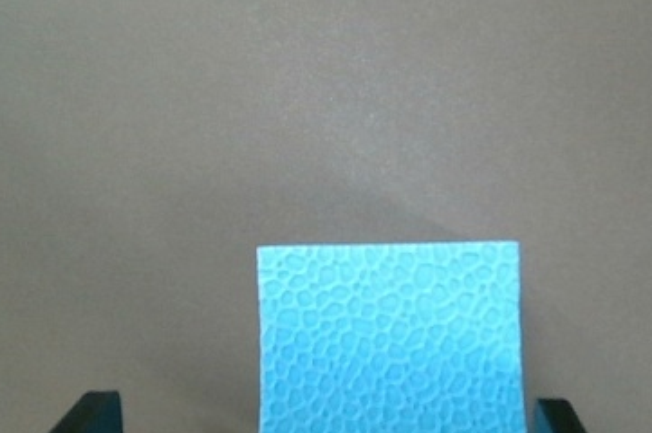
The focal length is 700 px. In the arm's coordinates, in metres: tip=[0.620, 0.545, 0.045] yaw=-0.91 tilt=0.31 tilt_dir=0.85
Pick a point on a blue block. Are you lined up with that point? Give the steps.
Blue block: pixel (394, 381)
Where the gripper would land: (334, 412)
Gap right in the image ≈ 0.015 m
Gap up in the image ≈ 0.008 m
Image right, in the arm's axes = (cos(yaw), sin(yaw)) = (cos(-0.91), sin(-0.91)) = (0.614, -0.790)
Image up, in the arm's axes = (-sin(yaw), cos(yaw)) = (0.790, 0.614)
Move = gap right × image right + gap up × image up = 0.015 × (0.614, -0.790) + 0.008 × (0.790, 0.614) = (0.016, -0.007) m
Goal = tip + move = (0.620, 0.545) + (0.016, -0.007) = (0.636, 0.538) m
Distance to move = √(0.016² + (-0.007)²) = 0.017 m
Lined up (within 0.02 m)? 0.017 < 0.02, so yes
